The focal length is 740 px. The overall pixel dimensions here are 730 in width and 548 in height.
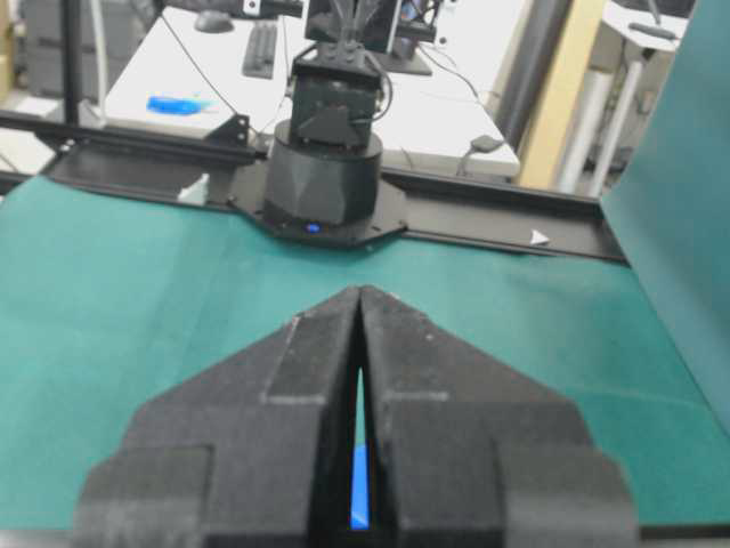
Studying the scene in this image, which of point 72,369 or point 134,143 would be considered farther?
point 134,143

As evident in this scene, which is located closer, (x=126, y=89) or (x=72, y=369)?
(x=72, y=369)

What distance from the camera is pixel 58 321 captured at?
24.31 inches

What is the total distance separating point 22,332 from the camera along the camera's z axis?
59.6 cm

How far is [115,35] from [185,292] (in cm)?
246.3

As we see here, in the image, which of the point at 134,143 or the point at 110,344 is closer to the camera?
the point at 110,344

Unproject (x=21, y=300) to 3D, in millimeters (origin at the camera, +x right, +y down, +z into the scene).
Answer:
(-289, 14, 632)

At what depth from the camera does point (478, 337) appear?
0.703m

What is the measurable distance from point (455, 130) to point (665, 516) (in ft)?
2.907

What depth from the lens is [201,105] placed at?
3.885 ft

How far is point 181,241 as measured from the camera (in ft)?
2.504

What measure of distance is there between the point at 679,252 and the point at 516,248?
185 millimetres

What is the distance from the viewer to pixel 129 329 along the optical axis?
0.624m

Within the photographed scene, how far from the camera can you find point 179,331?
0.633 metres

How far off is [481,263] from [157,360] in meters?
0.395

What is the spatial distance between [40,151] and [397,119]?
0.601 m

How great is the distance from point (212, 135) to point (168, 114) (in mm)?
172

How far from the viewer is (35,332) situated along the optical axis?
599 millimetres

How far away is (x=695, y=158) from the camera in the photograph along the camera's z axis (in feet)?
2.454

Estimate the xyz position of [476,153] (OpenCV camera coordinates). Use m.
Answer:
(0.190, -0.215, 1.218)

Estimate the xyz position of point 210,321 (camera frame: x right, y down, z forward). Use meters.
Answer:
(-0.132, 0.032, 0.653)
